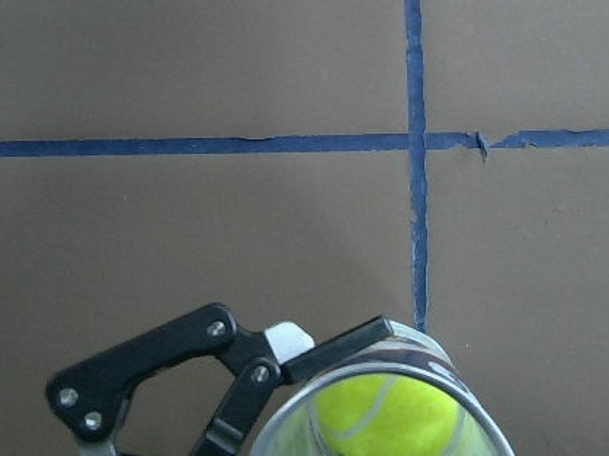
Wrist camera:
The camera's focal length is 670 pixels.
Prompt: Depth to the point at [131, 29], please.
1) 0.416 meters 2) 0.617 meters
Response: 1

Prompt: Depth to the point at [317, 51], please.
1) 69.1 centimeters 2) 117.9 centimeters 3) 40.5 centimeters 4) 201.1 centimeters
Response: 3

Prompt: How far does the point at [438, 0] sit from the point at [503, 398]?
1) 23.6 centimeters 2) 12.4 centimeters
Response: 1

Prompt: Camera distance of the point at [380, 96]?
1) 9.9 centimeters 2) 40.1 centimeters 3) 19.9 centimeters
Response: 2

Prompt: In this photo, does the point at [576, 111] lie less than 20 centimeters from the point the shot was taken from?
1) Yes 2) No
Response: 2

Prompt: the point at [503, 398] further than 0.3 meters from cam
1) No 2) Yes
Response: 2

